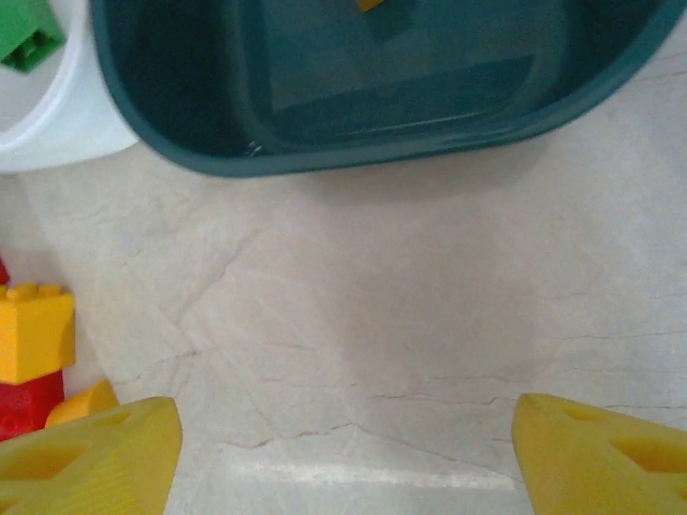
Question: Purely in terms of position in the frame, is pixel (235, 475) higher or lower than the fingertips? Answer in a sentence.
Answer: Pixel (235, 475) is lower in the frame.

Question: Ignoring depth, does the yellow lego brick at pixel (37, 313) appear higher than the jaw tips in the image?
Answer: Yes.

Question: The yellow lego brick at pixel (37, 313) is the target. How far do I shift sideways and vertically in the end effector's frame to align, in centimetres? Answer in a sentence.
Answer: Aligning the claw with the yellow lego brick at pixel (37, 313) in the gripper frame takes 14.8 cm to the left and 4.0 cm down.

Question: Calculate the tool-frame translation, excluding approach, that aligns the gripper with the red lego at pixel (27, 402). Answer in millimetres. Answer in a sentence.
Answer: In the tool frame, pointing the fingers straight at the red lego at pixel (27, 402) calls for a shift of 159 mm to the left and 86 mm down.

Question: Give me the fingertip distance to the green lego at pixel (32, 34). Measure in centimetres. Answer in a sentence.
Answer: The gap from the gripper tips to the green lego at pixel (32, 34) is around 23.7 cm.

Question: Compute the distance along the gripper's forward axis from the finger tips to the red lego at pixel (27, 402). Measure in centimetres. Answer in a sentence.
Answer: The remaining forward travel before the fingers are even with the red lego at pixel (27, 402) is 8.9 cm.

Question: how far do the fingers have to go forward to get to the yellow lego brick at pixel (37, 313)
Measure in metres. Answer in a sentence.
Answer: The axial distance from the jaws to the yellow lego brick at pixel (37, 313) is 0.101 m.

